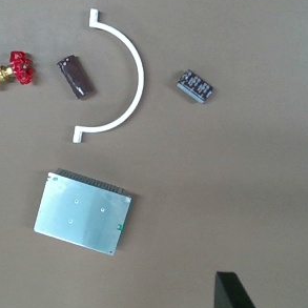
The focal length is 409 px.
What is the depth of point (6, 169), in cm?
65.8
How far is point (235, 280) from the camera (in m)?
0.140
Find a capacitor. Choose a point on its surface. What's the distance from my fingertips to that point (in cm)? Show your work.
Where the fingertips would meet: pixel (94, 293), depth ≈ 16.4 cm
Capacitor: pixel (76, 76), depth ≈ 60.3 cm
Ahead = object depth - fingertip depth = 60.3 - 16.4 = 43.9 cm
Right of the fingertips ≈ -5.4 cm
Down from the fingertips ≈ -15.6 cm
Distance = sqrt(ahead^2 + right^2 + down^2) = sqrt(43.9^2 + (-5.4)^2 + (-15.6)^2) = 46.9 cm
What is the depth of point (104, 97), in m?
0.628
